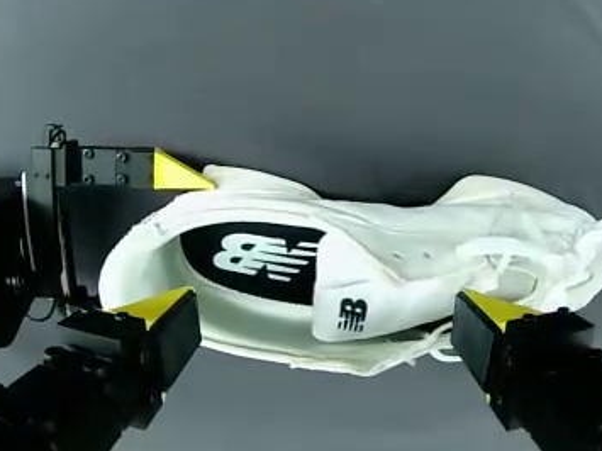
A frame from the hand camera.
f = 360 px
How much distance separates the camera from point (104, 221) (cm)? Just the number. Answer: 24.2
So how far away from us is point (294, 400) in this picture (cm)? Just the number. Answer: 26.9
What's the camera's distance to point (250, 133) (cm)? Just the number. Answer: 22.0
